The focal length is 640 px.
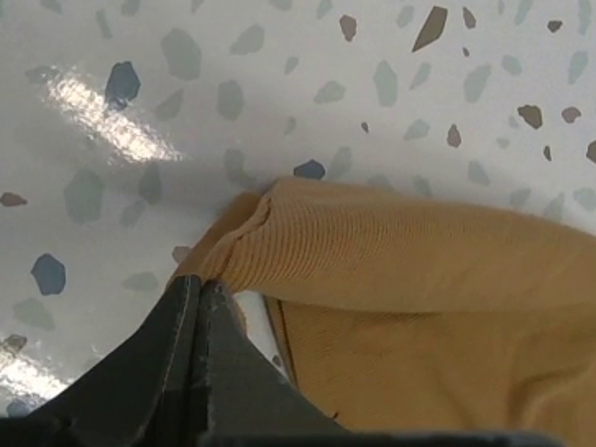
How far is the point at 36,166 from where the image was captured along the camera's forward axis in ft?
0.72

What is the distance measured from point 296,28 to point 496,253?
0.427 feet

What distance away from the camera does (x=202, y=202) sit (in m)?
0.26

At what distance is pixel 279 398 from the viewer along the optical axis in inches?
3.25

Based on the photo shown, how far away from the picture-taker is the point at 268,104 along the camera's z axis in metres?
0.26

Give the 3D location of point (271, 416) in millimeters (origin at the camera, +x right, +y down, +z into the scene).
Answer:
(-3, 22, 76)

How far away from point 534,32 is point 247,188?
17.5 centimetres

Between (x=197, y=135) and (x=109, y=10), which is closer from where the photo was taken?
(x=109, y=10)

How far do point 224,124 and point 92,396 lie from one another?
0.18 m

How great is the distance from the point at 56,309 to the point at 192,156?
78mm

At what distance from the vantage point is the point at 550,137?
34.7cm

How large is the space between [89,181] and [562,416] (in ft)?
0.93

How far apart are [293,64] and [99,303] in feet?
0.41

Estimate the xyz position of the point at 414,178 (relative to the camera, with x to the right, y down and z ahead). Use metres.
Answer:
(0.054, -0.022, 0.306)

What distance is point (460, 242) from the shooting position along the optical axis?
27.4 centimetres

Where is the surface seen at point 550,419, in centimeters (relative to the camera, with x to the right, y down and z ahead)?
(13.4, 10.4, 36.1)

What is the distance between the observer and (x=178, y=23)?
9.34 inches

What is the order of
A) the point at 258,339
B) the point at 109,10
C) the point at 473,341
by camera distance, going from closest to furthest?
1. the point at 109,10
2. the point at 258,339
3. the point at 473,341

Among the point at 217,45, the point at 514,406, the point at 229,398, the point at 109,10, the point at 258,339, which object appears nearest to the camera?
the point at 229,398

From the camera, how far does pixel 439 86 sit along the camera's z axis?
30.4 centimetres

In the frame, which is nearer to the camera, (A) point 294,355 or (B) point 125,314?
(B) point 125,314

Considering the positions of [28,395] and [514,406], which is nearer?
[28,395]

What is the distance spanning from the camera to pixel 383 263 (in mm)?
249
